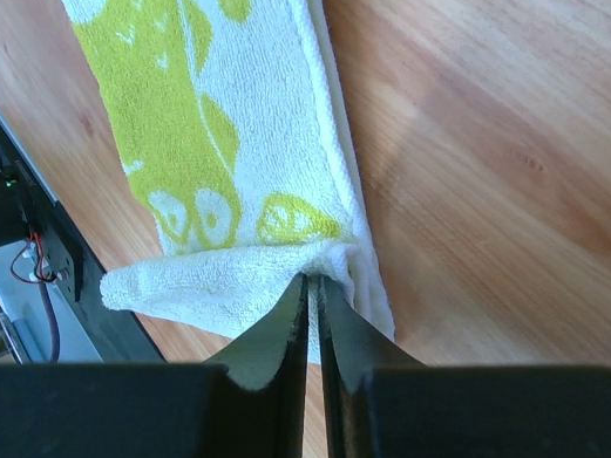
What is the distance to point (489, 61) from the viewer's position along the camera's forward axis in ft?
0.32

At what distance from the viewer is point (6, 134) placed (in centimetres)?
42.1

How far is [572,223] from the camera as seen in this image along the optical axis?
0.10 metres

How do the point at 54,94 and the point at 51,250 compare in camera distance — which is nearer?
the point at 54,94

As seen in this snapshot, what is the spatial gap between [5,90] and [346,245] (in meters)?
0.38

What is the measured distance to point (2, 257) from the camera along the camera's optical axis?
0.65 metres

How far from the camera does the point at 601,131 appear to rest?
0.282 ft

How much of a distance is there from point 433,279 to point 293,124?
0.06m

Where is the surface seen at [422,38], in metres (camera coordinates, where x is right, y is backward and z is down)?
(0.028, -0.106, -0.045)

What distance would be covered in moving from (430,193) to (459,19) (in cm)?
4.2

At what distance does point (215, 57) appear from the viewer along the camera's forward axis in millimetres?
145

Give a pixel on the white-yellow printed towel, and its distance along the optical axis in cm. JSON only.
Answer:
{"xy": [217, 123], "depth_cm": 15.6}

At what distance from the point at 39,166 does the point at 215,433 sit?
0.41 m

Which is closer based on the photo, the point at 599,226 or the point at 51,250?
the point at 599,226

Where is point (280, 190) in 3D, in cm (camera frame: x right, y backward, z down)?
(-0.8, -14.5, -1.2)

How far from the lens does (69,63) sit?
10.31 inches

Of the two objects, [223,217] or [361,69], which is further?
[223,217]

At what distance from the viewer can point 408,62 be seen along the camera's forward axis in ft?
0.36
